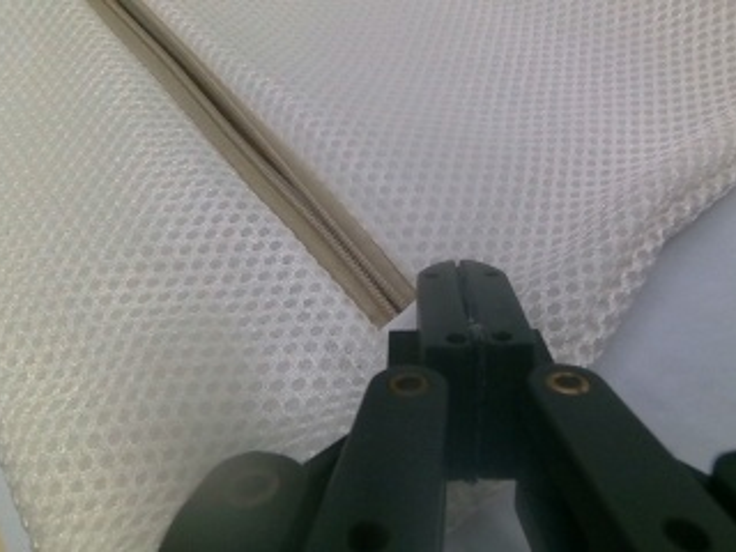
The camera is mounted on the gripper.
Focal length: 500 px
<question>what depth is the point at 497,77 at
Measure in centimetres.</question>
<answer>~14.4 cm</answer>
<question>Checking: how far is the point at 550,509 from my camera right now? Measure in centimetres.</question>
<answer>~6.2 cm</answer>
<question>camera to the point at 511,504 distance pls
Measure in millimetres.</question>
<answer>~84 mm</answer>
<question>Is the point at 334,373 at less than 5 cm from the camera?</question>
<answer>No</answer>
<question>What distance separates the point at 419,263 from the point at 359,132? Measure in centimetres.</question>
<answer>~4.6 cm</answer>
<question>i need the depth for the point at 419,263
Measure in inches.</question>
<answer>~3.9 in</answer>
